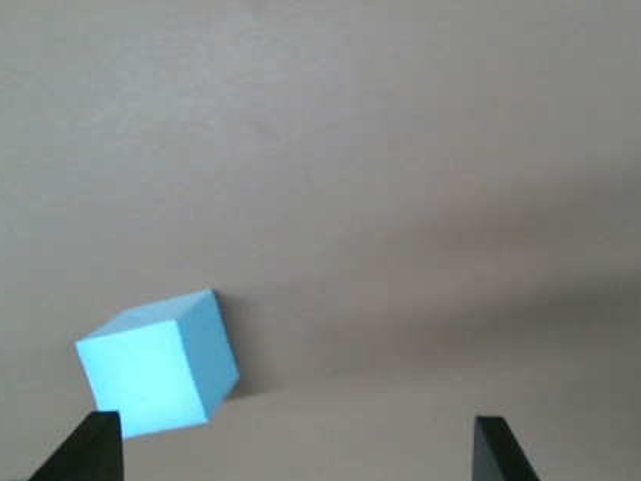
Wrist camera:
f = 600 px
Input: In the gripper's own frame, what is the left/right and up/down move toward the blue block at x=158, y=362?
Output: 8.6 cm to the left and 4.0 cm down
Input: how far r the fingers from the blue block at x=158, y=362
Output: roughly 18.0 cm
